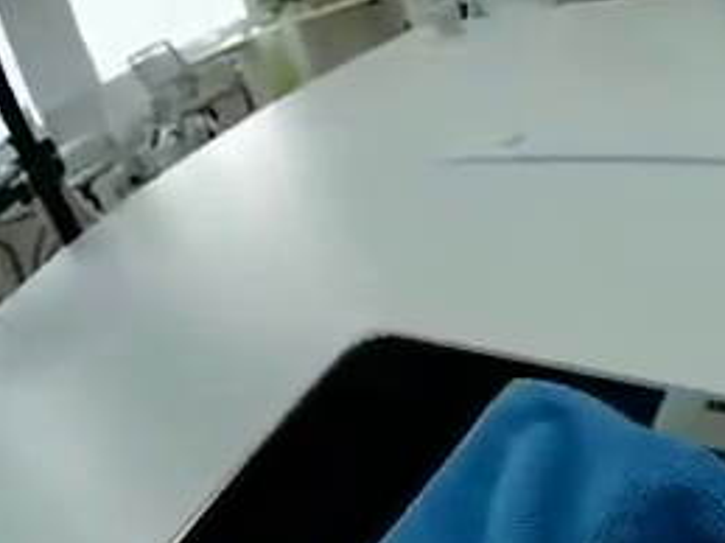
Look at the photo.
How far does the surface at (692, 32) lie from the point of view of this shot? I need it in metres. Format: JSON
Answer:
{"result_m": 0.515}
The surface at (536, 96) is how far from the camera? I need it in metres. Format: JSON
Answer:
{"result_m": 0.450}
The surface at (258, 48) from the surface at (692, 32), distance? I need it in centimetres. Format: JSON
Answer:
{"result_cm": 364.4}
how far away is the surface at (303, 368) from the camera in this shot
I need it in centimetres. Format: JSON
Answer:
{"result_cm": 24.5}
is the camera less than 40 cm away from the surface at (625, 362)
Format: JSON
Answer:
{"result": true}
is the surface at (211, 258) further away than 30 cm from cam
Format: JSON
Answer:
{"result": true}
